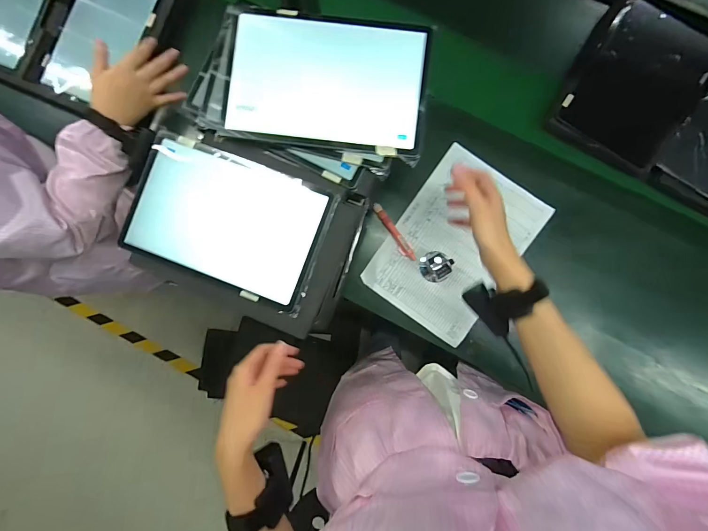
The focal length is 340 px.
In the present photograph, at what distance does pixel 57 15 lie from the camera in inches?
26.24

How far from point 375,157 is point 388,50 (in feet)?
0.459

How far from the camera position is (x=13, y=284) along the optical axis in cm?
67.5

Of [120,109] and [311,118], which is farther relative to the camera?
[120,109]

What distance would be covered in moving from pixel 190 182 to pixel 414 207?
359mm

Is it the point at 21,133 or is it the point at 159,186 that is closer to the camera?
the point at 159,186

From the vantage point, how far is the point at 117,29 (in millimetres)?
1034

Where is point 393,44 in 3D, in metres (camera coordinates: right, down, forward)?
(0.051, -0.283, 0.430)

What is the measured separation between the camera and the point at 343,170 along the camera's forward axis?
439 millimetres

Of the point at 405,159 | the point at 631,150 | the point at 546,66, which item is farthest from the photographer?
the point at 546,66

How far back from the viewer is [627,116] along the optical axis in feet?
1.822

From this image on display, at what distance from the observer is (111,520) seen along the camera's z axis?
1709 millimetres

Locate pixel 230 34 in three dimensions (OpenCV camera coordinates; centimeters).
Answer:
(-16.0, -30.1, 44.3)

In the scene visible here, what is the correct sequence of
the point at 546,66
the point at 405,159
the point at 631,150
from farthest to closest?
1. the point at 546,66
2. the point at 631,150
3. the point at 405,159

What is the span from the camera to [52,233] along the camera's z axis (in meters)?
0.527

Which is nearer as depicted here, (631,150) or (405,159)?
(405,159)

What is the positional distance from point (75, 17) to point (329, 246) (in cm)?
110.4

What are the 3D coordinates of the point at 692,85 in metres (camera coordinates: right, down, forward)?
(0.593, -0.316, 0.576)

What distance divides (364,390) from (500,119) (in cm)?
53.3

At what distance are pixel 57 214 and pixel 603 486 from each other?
2.442 feet

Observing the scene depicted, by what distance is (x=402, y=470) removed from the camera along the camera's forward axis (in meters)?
0.292

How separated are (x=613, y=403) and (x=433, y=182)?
40.8 cm

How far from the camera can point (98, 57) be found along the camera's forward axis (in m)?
0.554
